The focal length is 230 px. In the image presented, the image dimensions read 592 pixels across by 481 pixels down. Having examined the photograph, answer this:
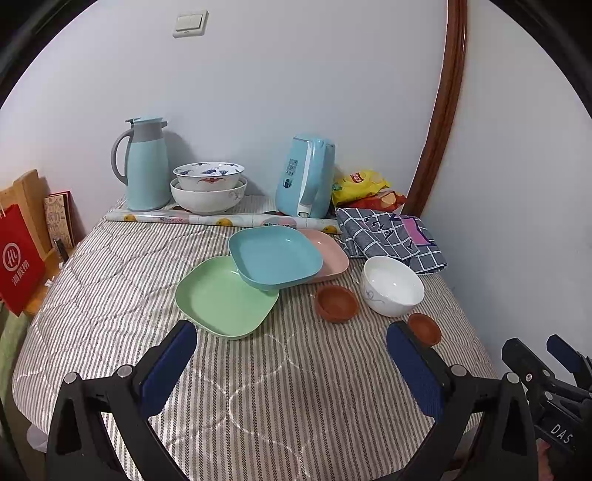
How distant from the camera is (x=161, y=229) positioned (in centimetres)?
45.5

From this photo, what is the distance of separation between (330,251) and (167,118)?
0.568m

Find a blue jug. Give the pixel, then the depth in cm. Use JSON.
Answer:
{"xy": [144, 162], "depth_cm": 42.6}

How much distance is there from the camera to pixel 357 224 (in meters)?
0.482

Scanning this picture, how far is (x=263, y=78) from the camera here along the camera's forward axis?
1.522 feet

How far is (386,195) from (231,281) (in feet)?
1.483

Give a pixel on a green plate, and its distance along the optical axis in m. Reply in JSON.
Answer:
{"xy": [222, 296], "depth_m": 0.342}

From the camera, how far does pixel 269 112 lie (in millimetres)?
527

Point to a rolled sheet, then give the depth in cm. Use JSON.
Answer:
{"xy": [222, 218], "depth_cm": 48.6}

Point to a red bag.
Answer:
(17,255)

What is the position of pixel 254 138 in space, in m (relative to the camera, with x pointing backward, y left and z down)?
(-0.566, 0.107, -0.330)

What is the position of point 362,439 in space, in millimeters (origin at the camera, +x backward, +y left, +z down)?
(-204, -85, 223)

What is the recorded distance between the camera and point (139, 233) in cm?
42.7

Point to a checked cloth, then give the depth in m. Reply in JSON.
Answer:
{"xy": [389, 236], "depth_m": 0.513}

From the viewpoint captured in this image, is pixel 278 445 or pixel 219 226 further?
pixel 219 226

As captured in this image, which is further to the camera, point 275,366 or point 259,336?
point 259,336

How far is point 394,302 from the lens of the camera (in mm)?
315

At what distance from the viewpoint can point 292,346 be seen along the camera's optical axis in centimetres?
30.0

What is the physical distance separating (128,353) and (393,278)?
462 millimetres

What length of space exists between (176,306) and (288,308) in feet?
0.584

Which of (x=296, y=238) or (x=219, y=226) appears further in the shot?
(x=219, y=226)

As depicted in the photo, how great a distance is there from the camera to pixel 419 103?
532mm

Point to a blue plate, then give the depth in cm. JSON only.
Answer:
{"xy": [276, 255], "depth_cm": 39.3}
